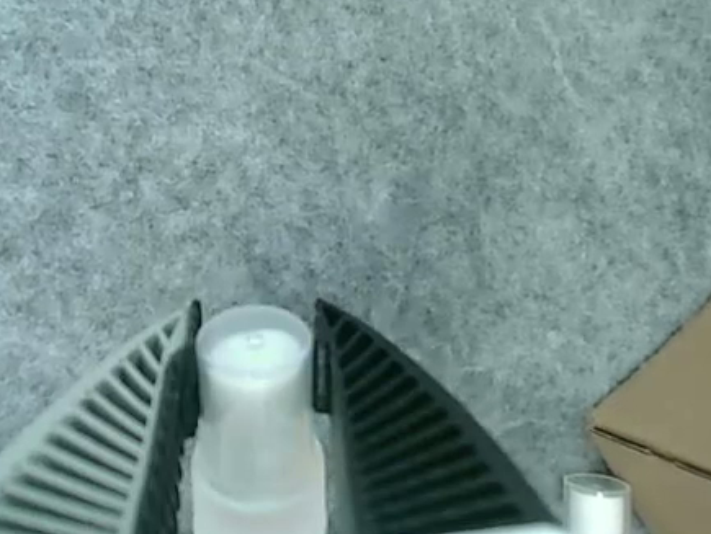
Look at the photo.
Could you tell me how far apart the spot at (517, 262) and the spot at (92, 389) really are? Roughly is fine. 15 cm
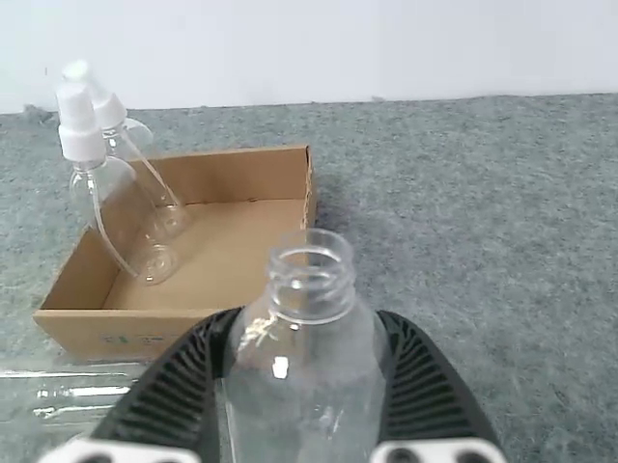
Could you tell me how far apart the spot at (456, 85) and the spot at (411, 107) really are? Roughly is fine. 5 cm
